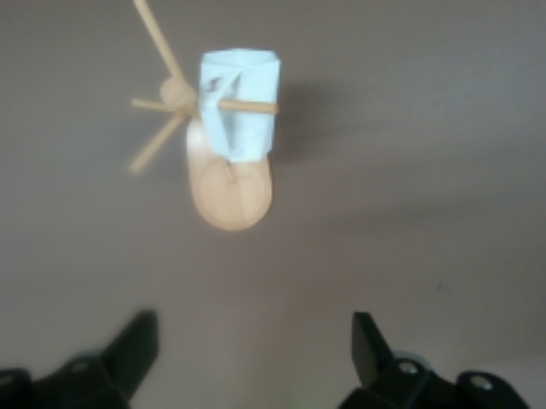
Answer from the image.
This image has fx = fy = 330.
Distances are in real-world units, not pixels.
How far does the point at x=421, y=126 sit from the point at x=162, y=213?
0.474 meters

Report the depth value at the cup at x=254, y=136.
0.337 meters

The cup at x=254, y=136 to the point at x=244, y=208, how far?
0.251 meters

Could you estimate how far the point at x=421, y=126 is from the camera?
0.565 meters

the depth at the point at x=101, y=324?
0.619 meters

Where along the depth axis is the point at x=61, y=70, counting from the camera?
0.539 meters

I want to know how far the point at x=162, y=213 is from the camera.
0.584 meters

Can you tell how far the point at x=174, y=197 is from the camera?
0.579 meters

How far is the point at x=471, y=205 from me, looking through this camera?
0.590 meters

